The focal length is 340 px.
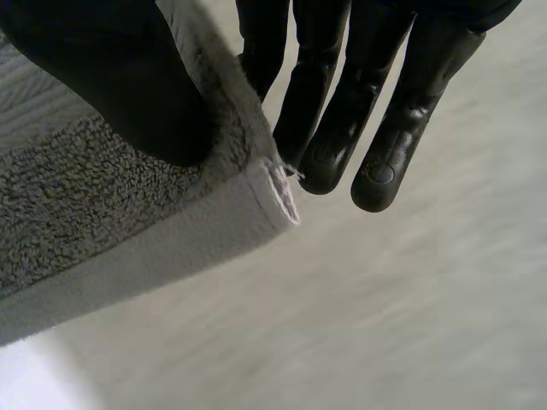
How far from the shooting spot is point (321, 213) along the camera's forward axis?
0.603 meters

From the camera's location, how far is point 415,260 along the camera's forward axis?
0.644 metres

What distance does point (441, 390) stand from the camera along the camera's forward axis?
2.237 feet

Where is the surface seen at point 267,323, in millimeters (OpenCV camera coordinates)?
(-6, 218, 607)

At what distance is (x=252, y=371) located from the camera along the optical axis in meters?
0.611

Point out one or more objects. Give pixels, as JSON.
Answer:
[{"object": "towel", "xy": [103, 222]}]

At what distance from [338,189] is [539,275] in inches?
18.94

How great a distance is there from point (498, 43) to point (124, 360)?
2.905 feet

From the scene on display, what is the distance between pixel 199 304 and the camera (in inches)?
22.93

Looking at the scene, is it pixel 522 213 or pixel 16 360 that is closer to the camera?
pixel 16 360

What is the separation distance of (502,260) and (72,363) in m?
0.822

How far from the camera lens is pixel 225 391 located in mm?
606

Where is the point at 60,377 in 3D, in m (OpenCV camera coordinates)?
(-0.349, 0.292, 0.554)

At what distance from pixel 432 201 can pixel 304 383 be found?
1.382 ft

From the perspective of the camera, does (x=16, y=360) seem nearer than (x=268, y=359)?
Yes

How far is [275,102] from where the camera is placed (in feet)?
1.870

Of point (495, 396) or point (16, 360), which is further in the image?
point (495, 396)

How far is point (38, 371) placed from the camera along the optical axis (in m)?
0.523
